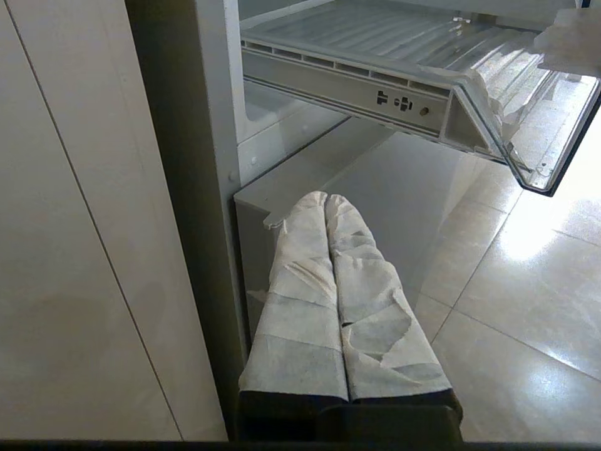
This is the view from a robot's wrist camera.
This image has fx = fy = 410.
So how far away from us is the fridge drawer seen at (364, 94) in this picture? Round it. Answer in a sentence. I'd say 13 inches.
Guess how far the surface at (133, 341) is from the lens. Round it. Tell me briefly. Approximately 15 inches.
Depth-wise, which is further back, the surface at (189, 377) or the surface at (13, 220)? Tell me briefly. Farther: the surface at (189, 377)
